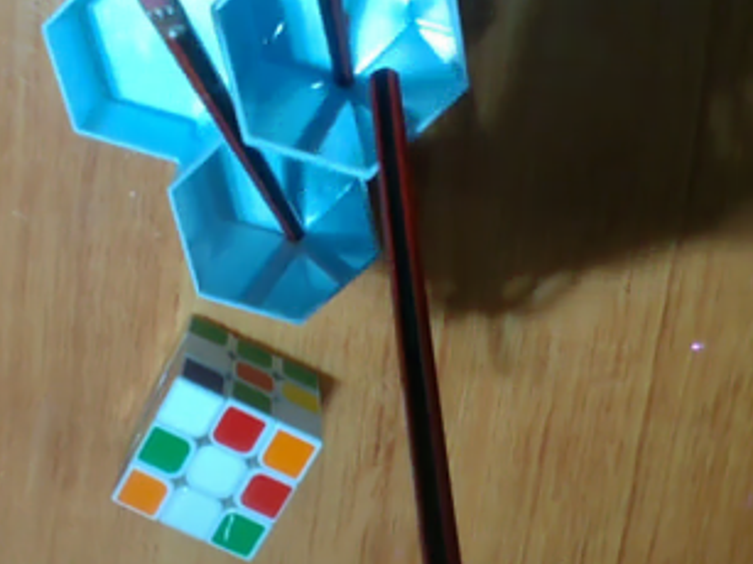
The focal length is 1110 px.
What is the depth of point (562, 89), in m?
0.38
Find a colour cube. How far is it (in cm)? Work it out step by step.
Location: (229, 442)
Endpoints: (184, 532), (269, 352)
Size in the image = √((269 − 184)² + (532 − 352)²) = 199 px
Actual size ≈ 7.3 cm
Depth = focal length × actual size / size in the image = 1110 × 7.3 / 199 = 40.7 cm
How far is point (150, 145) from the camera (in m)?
0.34
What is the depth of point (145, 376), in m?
0.43
